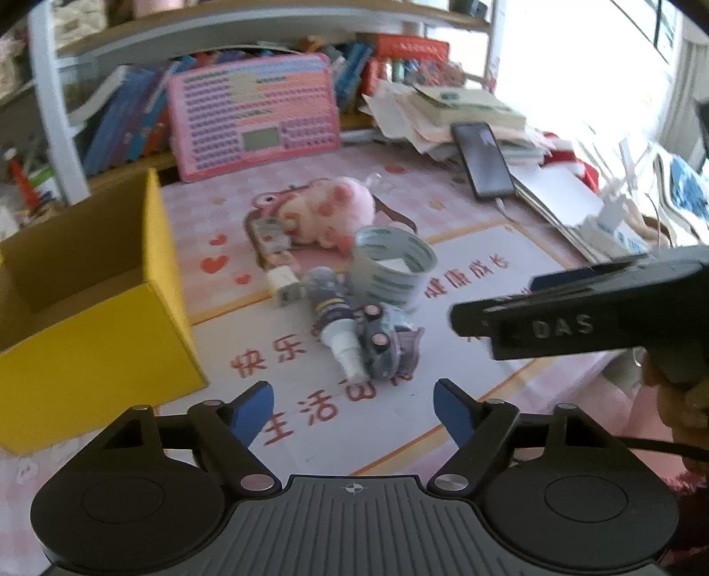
1. How far away from the viewer does point (273, 59) sit (inches)? Reply in plain English.
19.3 inches, roughly.
2. Give me the depth of point (601, 174). Measure in inches. Reply in plain English.
Maybe 42.2 inches.
3. Is distance camera to point (284, 356) smaller than 8.4 inches?
no
4. Which lies at the greater depth: point (584, 89) or point (392, 515)? Reply in plain English.
Farther: point (584, 89)
